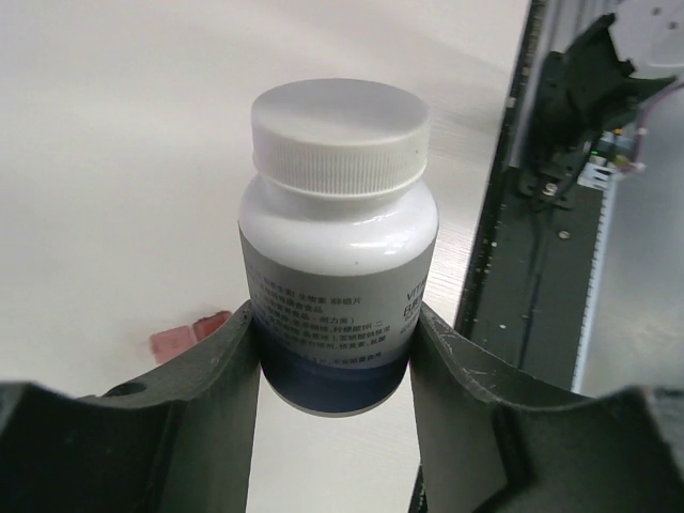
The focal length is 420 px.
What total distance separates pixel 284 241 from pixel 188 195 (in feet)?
1.293

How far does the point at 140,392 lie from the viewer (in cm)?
7.5

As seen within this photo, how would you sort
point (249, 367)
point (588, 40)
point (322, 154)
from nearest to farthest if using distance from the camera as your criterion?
point (322, 154), point (249, 367), point (588, 40)

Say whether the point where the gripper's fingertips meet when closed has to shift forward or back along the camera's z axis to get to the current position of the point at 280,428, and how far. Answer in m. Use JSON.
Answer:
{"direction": "forward", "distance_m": 0.261}

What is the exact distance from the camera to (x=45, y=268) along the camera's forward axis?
0.421 meters

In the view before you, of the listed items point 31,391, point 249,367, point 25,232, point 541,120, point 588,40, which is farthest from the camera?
point 541,120

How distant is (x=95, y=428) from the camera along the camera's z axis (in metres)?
0.047

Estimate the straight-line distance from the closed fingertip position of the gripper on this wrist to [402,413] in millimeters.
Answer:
313

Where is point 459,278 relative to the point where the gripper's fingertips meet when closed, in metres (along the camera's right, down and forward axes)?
(0.126, 0.003, 0.309)

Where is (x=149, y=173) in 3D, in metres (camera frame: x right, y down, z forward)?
(-0.213, -0.093, 0.449)

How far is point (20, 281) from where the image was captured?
41.6 cm

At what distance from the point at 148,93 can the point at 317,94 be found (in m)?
0.454

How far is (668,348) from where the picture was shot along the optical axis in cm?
46.0

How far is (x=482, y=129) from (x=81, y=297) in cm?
47.8

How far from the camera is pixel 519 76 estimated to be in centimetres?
51.6

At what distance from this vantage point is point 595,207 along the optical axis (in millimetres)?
485

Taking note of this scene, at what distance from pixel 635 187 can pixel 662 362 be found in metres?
0.205

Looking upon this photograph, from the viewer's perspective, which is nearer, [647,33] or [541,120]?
[647,33]

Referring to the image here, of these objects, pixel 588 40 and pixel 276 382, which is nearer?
pixel 276 382

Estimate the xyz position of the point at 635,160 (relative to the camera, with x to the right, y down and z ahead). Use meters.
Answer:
(0.350, -0.120, 0.499)

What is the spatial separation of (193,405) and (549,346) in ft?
1.481

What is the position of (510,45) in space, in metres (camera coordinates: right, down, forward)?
(0.208, -0.271, 0.523)

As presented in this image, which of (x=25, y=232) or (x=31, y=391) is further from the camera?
(x=25, y=232)

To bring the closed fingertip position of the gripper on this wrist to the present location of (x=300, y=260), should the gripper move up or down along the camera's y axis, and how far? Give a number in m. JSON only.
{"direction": "up", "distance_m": 0.018}

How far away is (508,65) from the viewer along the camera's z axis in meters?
0.517

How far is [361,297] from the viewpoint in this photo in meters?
0.098

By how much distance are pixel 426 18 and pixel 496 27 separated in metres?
0.090
